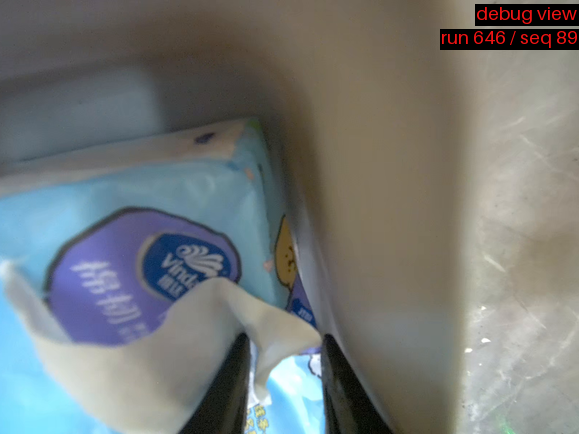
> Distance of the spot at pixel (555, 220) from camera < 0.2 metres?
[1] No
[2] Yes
2
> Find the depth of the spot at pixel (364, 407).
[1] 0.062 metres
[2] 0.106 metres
1
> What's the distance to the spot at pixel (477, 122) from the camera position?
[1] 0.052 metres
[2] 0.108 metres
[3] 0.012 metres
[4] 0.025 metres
2
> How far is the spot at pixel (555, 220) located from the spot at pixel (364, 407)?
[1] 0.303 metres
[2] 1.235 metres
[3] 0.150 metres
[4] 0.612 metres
3
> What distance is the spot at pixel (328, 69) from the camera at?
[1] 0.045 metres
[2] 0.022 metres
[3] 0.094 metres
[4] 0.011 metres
3
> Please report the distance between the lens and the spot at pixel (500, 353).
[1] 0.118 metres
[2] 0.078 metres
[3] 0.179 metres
3
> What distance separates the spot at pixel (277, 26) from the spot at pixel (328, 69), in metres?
0.023 metres
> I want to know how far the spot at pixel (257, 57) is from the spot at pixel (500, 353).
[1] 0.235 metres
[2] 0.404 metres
1
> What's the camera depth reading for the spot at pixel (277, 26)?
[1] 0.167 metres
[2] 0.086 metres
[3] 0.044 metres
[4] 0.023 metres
2
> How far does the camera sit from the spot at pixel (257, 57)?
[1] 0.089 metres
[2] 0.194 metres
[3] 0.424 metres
1
